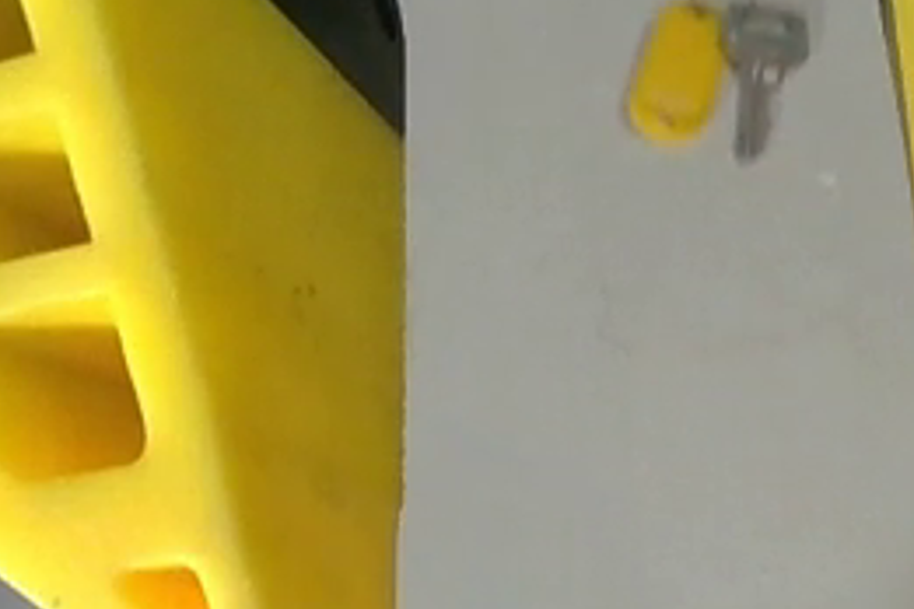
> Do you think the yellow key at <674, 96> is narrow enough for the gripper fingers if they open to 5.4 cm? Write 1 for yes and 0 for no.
1
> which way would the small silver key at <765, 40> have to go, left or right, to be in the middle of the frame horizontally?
left
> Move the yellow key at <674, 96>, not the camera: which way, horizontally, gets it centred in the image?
left
